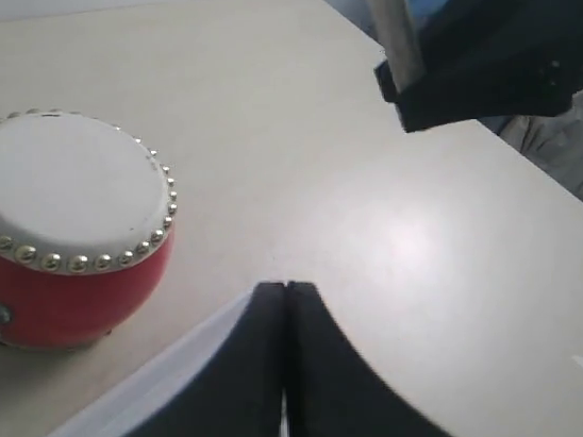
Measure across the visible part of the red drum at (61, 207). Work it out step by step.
Actual size ≈ 14.7 cm
Opposite edges: (54, 347), (66, 114)
Apparent size = √((66 - 54)² + (347 - 114)²) = 233 px
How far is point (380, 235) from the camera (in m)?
0.589
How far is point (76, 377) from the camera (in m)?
0.340
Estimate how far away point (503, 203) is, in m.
0.776
